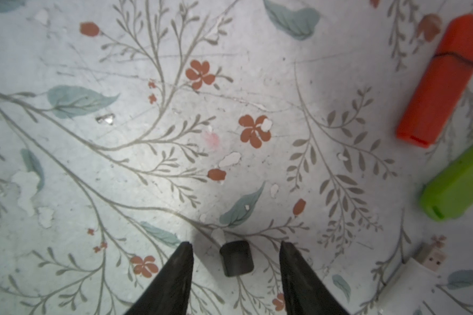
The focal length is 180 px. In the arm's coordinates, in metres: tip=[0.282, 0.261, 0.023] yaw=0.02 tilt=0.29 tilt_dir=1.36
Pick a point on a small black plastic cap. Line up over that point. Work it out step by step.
Small black plastic cap: pixel (236, 258)
Where the gripper would land: (236, 249)
Error right in the picture ≈ 0.000 m
Error up in the picture ≈ -0.004 m
Picture right, in the arm's axes = (cos(yaw), sin(yaw)) = (cos(0.02), sin(0.02)) = (1.000, 0.020)
Picture up, in the arm's axes = (-sin(yaw), cos(yaw)) = (-0.020, 1.000)
Move = error right · picture right + error up · picture up = 0.000 · (1.000, 0.020) + (-0.004) · (-0.020, 1.000) = (0.000, -0.004) m
Target = tip + move = (0.282, 0.261) + (0.000, -0.004) = (0.282, 0.257) m
Length of the move = √(0.000² + (-0.004)²) = 0.004 m
Already lined up (within 0.02 m)? 0.004 < 0.02, so yes
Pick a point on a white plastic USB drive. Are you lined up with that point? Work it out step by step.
White plastic USB drive: pixel (414, 283)
Where the gripper would land: (236, 249)
Error right in the picture ≈ 0.107 m
Error up in the picture ≈ -0.024 m
Picture right, in the arm's axes = (cos(yaw), sin(yaw)) = (cos(0.02), sin(0.02)) = (1.000, 0.020)
Picture up, in the arm's axes = (-sin(yaw), cos(yaw)) = (-0.020, 1.000)
Move = error right · picture right + error up · picture up = 0.107 · (1.000, 0.020) + (-0.024) · (-0.020, 1.000) = (0.107, -0.022) m
Target = tip + move = (0.282, 0.261) + (0.107, -0.022) = (0.389, 0.239) m
Length of the move = √(0.107² + (-0.022)²) = 0.109 m
Lined up (within 0.02 m)? 0.109 ≥ 0.02, so no
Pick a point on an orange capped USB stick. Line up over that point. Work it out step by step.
Orange capped USB stick: pixel (442, 80)
Where the gripper would land: (236, 249)
Error right in the picture ≈ 0.096 m
Error up in the picture ≈ 0.082 m
Picture right, in the arm's axes = (cos(yaw), sin(yaw)) = (cos(0.02), sin(0.02)) = (1.000, 0.020)
Picture up, in the arm's axes = (-sin(yaw), cos(yaw)) = (-0.020, 1.000)
Move = error right · picture right + error up · picture up = 0.096 · (1.000, 0.020) + 0.082 · (-0.020, 1.000) = (0.094, 0.084) m
Target = tip + move = (0.282, 0.261) + (0.094, 0.084) = (0.376, 0.345) m
Length of the move = √(0.094² + 0.084²) = 0.126 m
Already lined up (within 0.02 m)? 0.126 ≥ 0.02, so no
